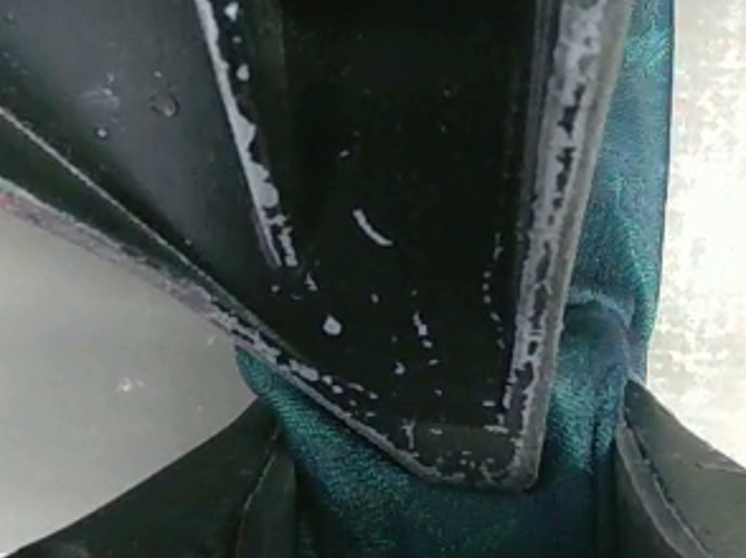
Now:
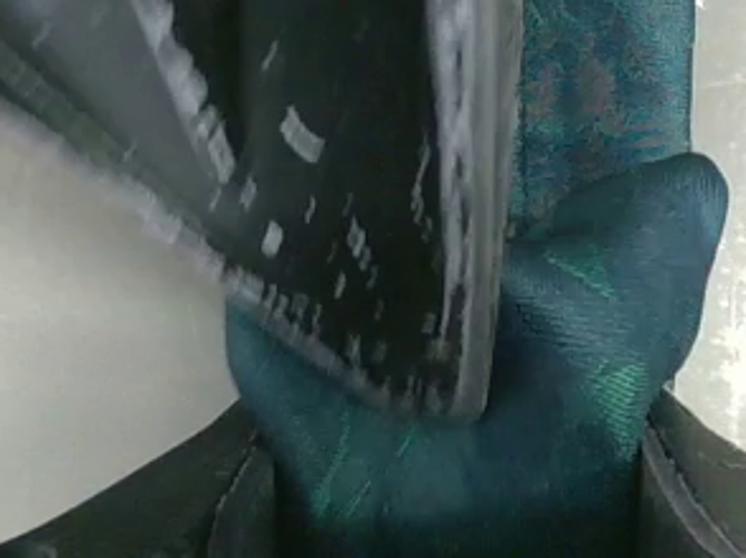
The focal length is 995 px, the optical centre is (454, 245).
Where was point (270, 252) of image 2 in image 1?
moved
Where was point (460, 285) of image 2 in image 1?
moved
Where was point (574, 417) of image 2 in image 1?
moved
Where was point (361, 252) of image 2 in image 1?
moved
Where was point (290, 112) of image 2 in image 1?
moved
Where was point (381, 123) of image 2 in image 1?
moved
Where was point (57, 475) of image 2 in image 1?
out of view
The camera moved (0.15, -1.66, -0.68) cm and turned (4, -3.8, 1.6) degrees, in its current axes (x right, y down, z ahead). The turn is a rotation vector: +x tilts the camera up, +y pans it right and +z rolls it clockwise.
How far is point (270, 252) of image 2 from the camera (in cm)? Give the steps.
In image 1: it moved, so can't triangulate
Estimated depth: about 9.3 cm
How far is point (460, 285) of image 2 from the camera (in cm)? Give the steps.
In image 1: it moved, so can't triangulate
Estimated depth: about 9.5 cm
